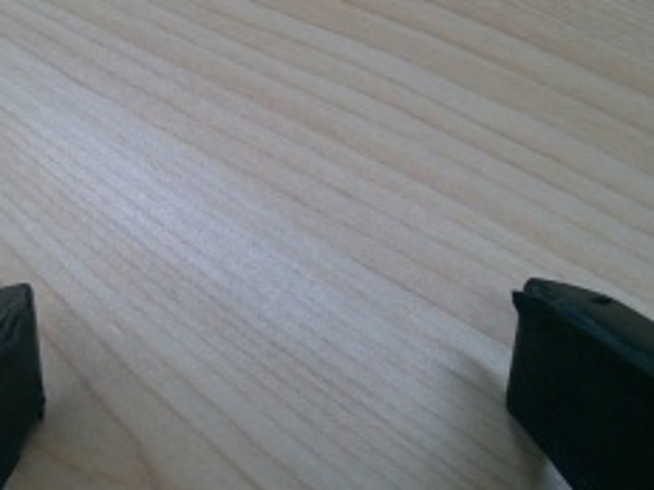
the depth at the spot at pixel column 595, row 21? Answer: ~0.166 metres
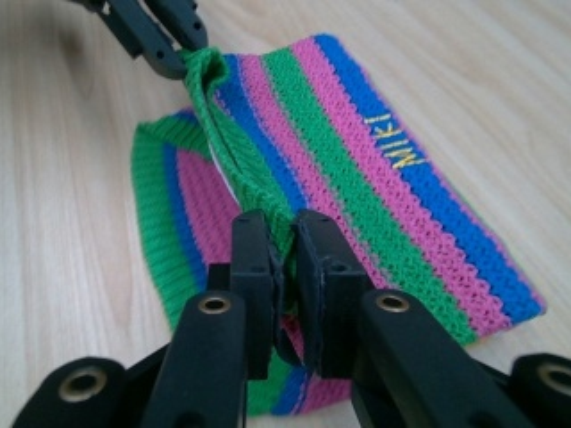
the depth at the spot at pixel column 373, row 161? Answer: ~0.184 metres
